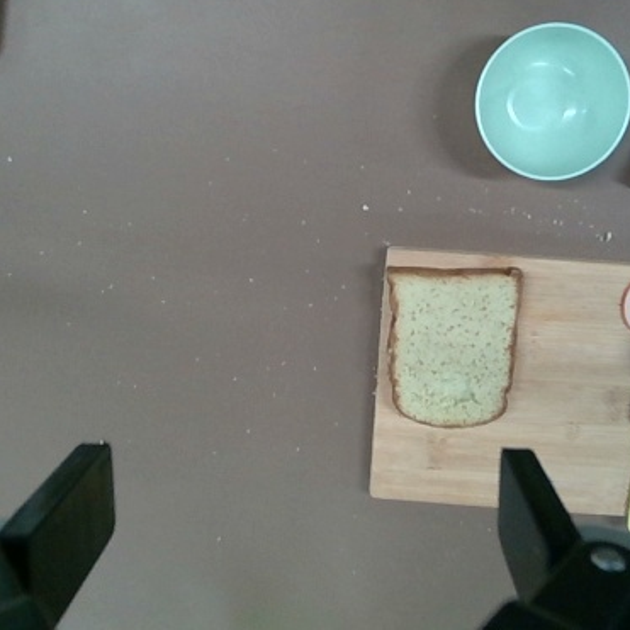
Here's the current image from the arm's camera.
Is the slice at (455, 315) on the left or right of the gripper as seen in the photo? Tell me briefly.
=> Measured against the claw, the slice at (455, 315) lies right.
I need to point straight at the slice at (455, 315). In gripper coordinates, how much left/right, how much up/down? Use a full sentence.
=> Move the gripper 99 millimetres to the right and 62 millimetres down.
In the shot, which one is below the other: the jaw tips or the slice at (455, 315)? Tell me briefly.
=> The jaw tips appear below the slice at (455, 315) in the shot.
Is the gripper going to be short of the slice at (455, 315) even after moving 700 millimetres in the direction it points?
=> No
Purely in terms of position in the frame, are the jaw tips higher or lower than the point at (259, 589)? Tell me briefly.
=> The jaw tips are higher in the frame.
